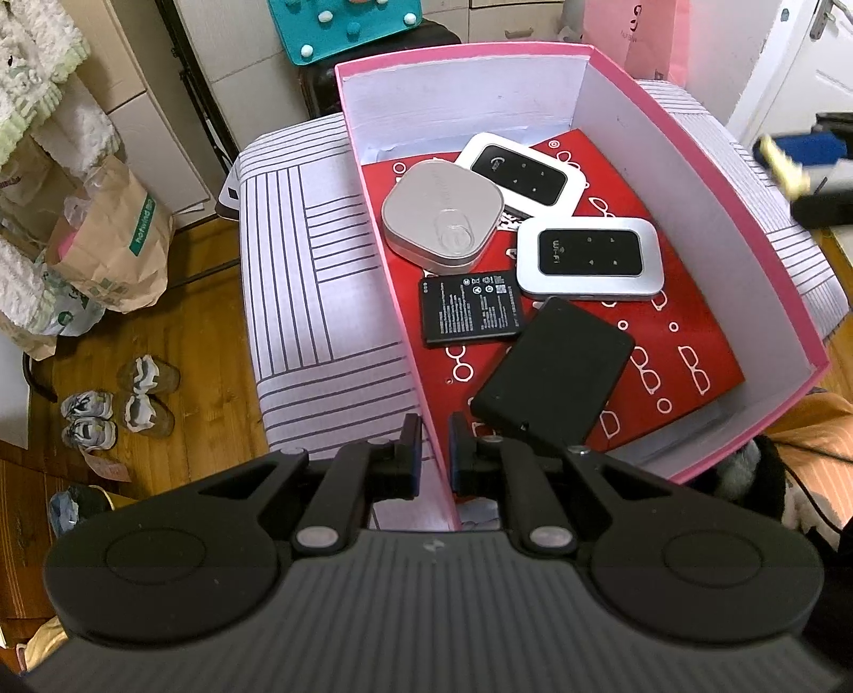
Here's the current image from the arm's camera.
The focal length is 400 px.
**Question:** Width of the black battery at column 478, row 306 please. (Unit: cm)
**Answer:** 6.4 cm

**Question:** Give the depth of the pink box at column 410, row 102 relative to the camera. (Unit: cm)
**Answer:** 26.8 cm

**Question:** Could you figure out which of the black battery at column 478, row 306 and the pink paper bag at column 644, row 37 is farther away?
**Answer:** the pink paper bag

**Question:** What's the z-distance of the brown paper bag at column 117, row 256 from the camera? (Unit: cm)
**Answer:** 72.1 cm

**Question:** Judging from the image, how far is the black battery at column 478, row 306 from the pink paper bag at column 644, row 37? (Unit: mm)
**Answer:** 941 mm

